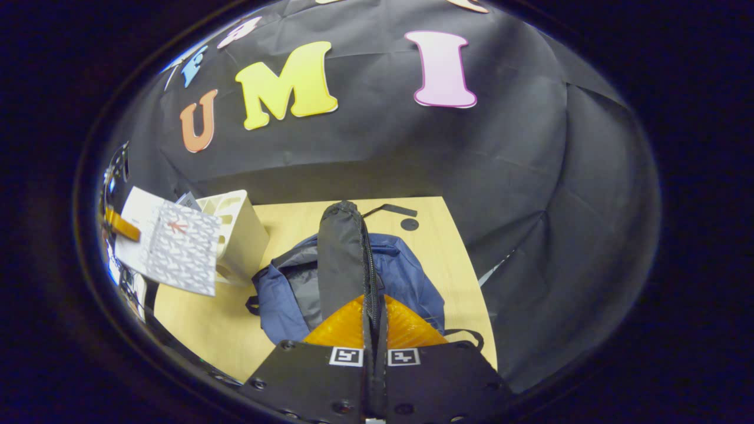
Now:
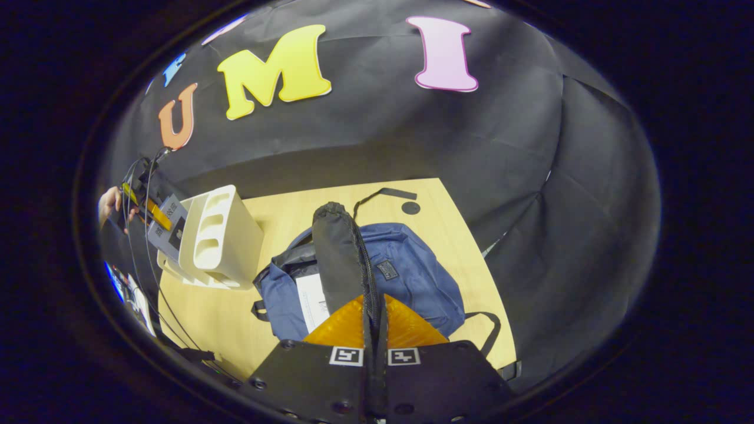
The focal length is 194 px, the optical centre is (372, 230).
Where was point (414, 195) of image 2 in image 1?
[415, 213]
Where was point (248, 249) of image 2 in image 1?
[252, 250]
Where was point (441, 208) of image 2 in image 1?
[440, 227]
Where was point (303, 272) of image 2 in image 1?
[298, 275]
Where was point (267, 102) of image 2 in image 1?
[281, 116]
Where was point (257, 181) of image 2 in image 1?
[268, 189]
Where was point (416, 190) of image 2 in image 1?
[417, 208]
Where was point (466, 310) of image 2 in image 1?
[449, 327]
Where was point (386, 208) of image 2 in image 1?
[385, 223]
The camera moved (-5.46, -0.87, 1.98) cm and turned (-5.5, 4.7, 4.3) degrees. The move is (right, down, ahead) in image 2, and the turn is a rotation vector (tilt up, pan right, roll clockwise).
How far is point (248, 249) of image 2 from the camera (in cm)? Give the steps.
In image 1: (252, 250)
Lens distortion: too large to triangulate
Depth by eye ≈ 43.6 cm
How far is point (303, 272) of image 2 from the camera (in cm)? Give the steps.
In image 1: (298, 275)
Lens distortion: too large to triangulate
Depth by eye ≈ 41.3 cm
